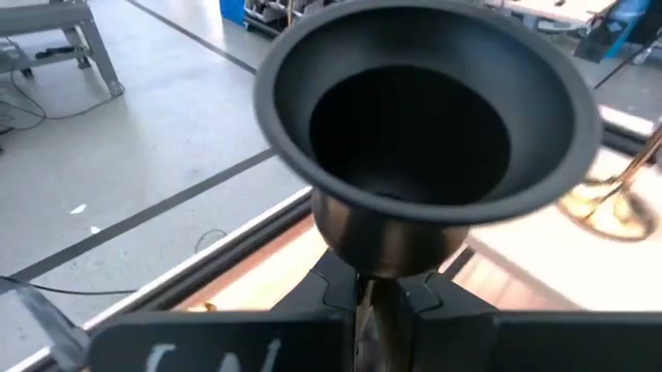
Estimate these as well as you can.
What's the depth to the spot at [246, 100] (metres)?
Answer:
2.31
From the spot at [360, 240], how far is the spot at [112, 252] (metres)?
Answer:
1.61
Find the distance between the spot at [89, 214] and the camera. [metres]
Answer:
1.50
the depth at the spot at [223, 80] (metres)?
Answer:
2.52
